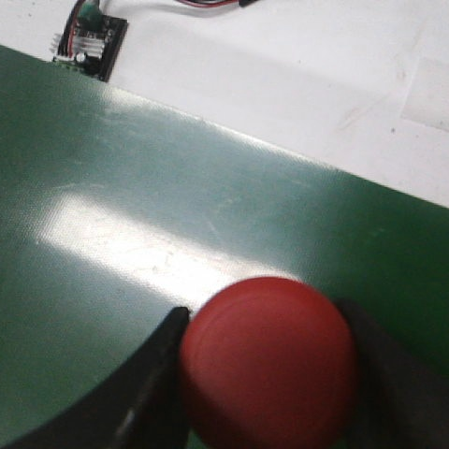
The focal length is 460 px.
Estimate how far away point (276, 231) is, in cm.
17.5
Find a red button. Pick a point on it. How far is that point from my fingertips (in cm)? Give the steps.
Where the fingertips would meet: at (270, 340), depth ≈ 11.7 cm
Red button: at (268, 371), depth ≈ 8.8 cm
Ahead = object depth − fingertip depth = 8.8 − 11.7 = -2.9 cm
Right of the fingertips ≈ -0.1 cm
Down from the fingertips ≈ -0.2 cm
Total distance = √(ahead² + right² + down²) = √((-2.9)² + (-0.1)² + (-0.2)²) = 2.9 cm
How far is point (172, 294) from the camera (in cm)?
17.2
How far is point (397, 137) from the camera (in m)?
0.26
